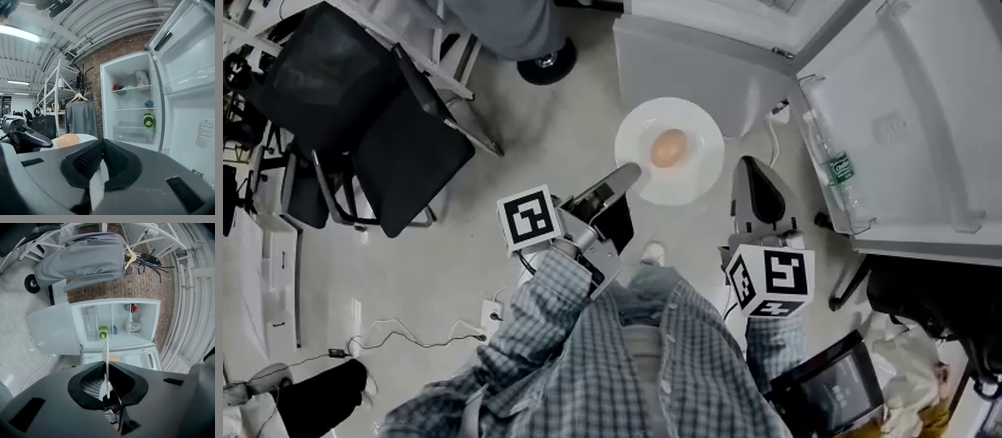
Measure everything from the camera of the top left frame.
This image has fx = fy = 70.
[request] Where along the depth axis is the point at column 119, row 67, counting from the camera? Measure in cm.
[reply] Approximately 58.5 cm.
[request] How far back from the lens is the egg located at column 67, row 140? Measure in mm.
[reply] Approximately 125 mm.
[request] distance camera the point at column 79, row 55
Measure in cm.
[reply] Approximately 155.3 cm.
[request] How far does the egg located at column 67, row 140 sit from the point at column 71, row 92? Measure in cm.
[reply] Approximately 143.6 cm.
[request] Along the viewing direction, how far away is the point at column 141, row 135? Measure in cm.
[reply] Approximately 52.5 cm.
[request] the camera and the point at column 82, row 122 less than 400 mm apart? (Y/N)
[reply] N.
